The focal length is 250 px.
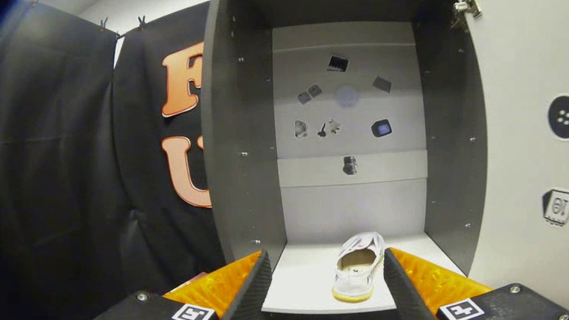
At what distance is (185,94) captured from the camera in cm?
81.2

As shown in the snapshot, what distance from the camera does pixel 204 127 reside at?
10.54 inches

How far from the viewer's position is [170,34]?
32.79 inches

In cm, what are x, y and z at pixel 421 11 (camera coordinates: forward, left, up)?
(36.7, -26.9, 35.8)

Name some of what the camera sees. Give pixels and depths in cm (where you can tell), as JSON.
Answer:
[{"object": "white shoe", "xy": [358, 265]}, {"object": "grey shoe cabinet", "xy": [239, 118], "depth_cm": 34.9}]

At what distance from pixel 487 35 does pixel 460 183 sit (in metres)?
0.27

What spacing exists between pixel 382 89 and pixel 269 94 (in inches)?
10.01

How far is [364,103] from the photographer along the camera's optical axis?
1.706ft

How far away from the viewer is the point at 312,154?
55.1 centimetres

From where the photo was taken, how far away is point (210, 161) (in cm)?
27.3

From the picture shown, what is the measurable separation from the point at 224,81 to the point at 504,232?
15.67 inches

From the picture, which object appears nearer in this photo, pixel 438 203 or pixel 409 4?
pixel 409 4

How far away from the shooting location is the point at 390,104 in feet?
1.67

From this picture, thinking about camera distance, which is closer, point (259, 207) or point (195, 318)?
point (195, 318)

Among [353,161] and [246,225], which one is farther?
[353,161]

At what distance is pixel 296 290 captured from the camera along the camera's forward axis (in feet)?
1.19

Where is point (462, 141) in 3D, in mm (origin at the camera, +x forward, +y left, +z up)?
(315, -276, 32)

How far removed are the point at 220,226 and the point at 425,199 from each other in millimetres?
466
